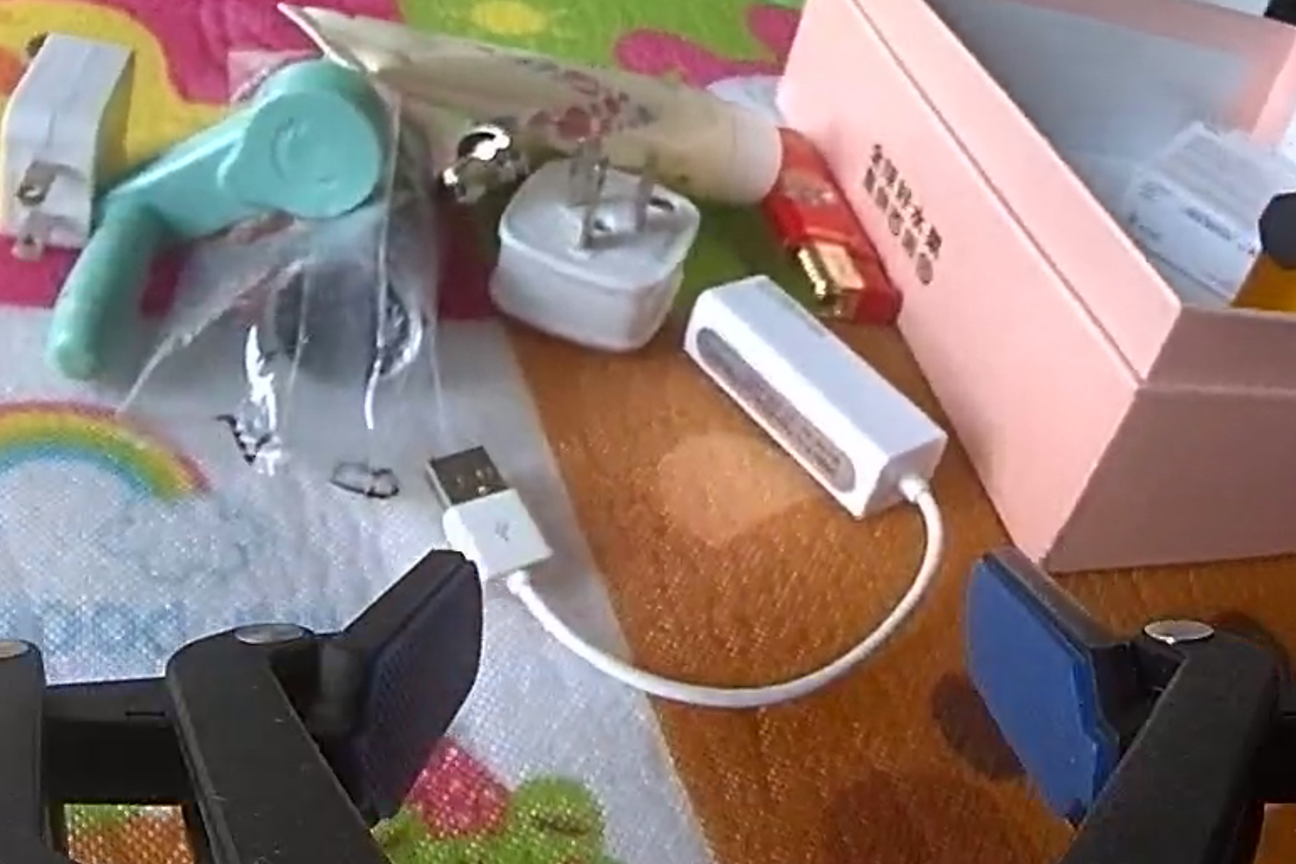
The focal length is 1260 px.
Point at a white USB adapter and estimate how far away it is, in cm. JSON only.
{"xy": [814, 399], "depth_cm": 25.7}
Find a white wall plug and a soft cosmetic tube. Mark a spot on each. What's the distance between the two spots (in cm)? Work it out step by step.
White wall plug: pixel (592, 264), depth ≈ 26.8 cm
Soft cosmetic tube: pixel (547, 105), depth ≈ 27.6 cm
Gap in the image plane ≈ 3.7 cm
Depth gap = 27.6 - 26.8 = 0.8 cm
Distance = sqrt(gap in the image plane^2 + depth gap^2) = sqrt(3.7^2 + 0.8^2) = 3.8 cm
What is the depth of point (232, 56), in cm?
34.4
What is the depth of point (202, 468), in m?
0.213
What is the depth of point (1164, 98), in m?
0.438
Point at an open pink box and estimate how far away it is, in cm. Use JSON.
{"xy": [1258, 434], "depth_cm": 24.6}
